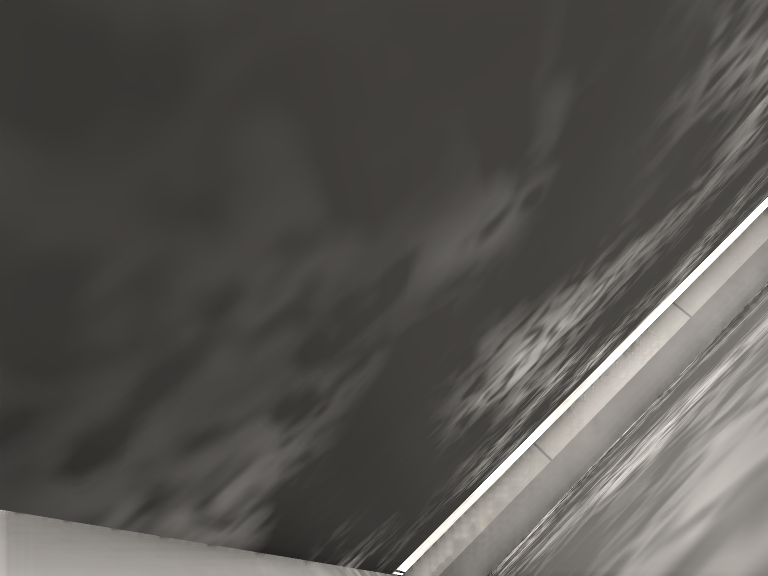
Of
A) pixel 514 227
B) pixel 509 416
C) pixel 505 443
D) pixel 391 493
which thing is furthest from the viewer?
pixel 505 443

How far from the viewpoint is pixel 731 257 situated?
1.350 metres

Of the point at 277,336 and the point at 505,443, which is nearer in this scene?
the point at 277,336

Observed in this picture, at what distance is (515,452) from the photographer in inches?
42.56

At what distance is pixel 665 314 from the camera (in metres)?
1.315

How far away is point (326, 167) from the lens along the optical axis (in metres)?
0.139

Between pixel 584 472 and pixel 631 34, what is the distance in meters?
1.122

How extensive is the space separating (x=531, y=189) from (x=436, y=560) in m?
1.067

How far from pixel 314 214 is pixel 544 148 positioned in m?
0.105

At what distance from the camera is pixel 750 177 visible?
2.454ft

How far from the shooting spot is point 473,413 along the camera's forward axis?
49.9cm

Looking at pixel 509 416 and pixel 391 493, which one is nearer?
pixel 391 493

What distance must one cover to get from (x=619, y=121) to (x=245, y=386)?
176 millimetres

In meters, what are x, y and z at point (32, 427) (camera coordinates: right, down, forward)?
(-0.067, 0.027, 0.128)

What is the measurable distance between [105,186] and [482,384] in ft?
1.203

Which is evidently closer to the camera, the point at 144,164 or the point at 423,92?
the point at 144,164

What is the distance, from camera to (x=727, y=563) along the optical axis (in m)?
0.104

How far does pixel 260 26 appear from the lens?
0.100 meters

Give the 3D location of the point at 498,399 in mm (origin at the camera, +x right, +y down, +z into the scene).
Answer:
(93, 90, 541)

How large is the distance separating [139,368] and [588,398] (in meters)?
1.220

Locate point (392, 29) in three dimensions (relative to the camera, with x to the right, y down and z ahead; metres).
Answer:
(0.002, -0.047, 0.123)

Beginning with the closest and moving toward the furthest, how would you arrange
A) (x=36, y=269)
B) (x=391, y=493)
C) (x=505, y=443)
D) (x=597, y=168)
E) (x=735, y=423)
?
(x=36, y=269)
(x=735, y=423)
(x=597, y=168)
(x=391, y=493)
(x=505, y=443)

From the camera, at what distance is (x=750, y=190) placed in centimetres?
85.7
